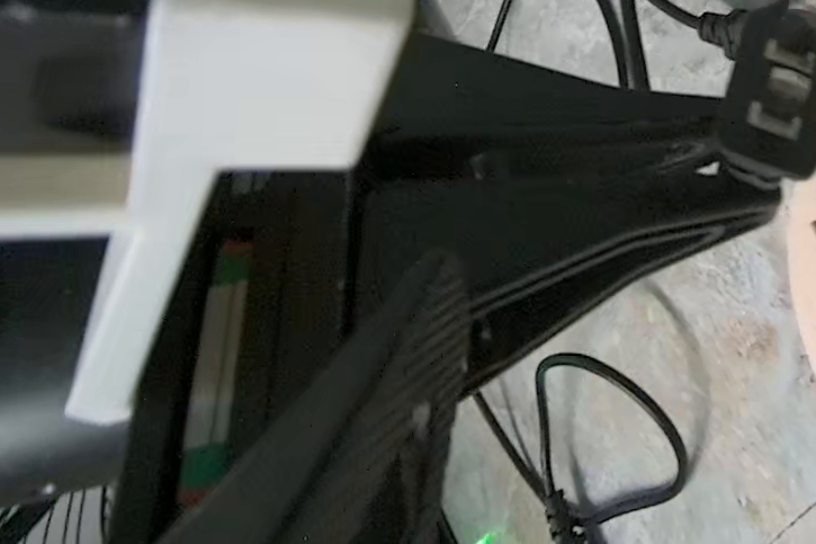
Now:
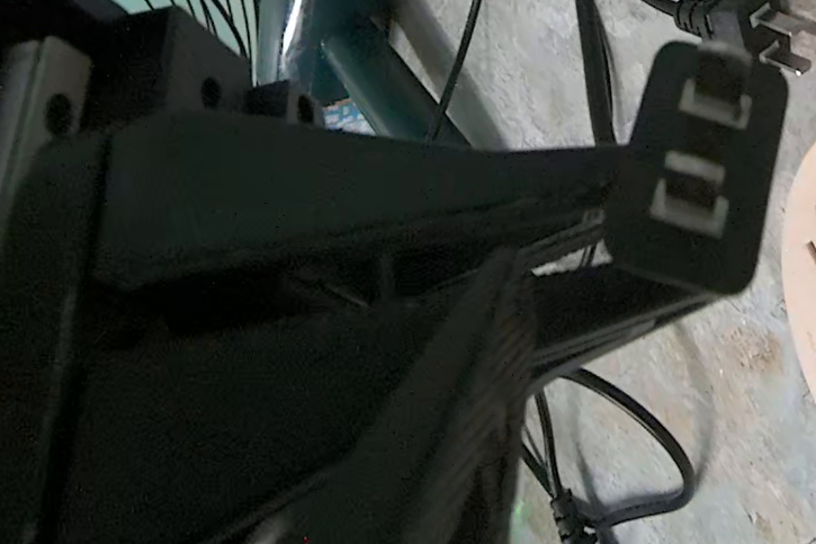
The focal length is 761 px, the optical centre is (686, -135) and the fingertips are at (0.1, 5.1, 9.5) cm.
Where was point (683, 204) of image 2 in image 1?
[770, 118]
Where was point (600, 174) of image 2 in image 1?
[691, 113]
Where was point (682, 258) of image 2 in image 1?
[771, 149]
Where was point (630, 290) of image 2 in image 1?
[713, 193]
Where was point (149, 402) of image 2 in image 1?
[406, 217]
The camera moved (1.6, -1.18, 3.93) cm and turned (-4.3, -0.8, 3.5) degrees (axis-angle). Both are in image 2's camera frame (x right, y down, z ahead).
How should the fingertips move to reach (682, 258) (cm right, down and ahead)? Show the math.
In image 1: (771, 149)
Lens distortion: small
Corrected for the turn = (771, 149) rotated by (4.3, 0.8, -3.5) degrees = (795, 80)
Disparity in y = 80 - 258 = -178 px
Pixels from centre = 80 - (-135) = 215 px
Depth = (focal length * move down - pixels from centre * move ahead) / disparity = (761 * (-1.18) - 215 * 3.93) / (-178) = (-897.98 - 844.95) / (-178) = -1742.93 / (-178) = 9.8 cm
Right of the camera ~ -0.1 cm
Down from the camera ~ 4.7 cm
Offset = (right, down, depth) - fingertips = (-0.1, 4.7, 9.8) - (0.1, 5.1, 9.5) = (-0.2, -0.4, 0.3) cm
Between the fingers? yes
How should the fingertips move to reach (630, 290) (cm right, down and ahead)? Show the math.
In image 1: (713, 193)
Lens distortion: small
Corrected for the turn = (713, 193) rotated by (4.3, 0.8, -3.5) degrees = (740, 125)
Disparity in y = 125 - 290 = -165 px
Pixels from centre = 125 - (-135) = 260 px
Depth = (focal length * move down - pixels from centre * move ahead) / disparity = (761 * (-1.18) - 260 * 3.93) / (-165) = (-897.98 - 1021.8) / (-165) = -1919.78 / (-165) = 11.6 cm
Right of the camera ~ -0.9 cm
Down from the camera ~ 6.0 cm
Offset = (right, down, depth) - fingertips = (-0.9, 6.0, 11.6) - (0.1, 5.1, 9.5) = (-1.0, 0.9, 2.1) cm
Between the fingers? no
